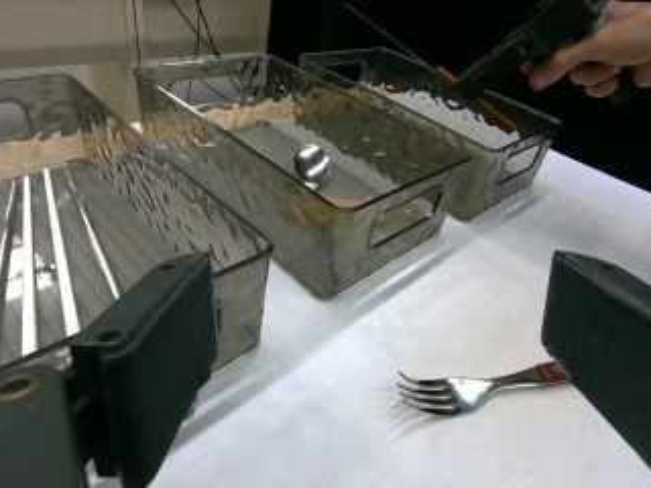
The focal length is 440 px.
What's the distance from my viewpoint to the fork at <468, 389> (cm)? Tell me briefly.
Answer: The fork at <468, 389> is at a depth of 26.2 cm.
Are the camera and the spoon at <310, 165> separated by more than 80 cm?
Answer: no
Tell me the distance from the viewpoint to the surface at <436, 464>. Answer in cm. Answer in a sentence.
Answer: From the viewpoint of this photo, the surface at <436, 464> is 22.3 cm away.
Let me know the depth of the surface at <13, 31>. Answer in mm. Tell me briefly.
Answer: The depth of the surface at <13, 31> is 1155 mm.
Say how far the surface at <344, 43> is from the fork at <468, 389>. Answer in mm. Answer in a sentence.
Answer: The direct distance between the surface at <344, 43> and the fork at <468, 389> works out to 1193 mm.
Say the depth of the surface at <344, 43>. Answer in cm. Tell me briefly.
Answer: The surface at <344, 43> sits 125.5 cm from the camera.
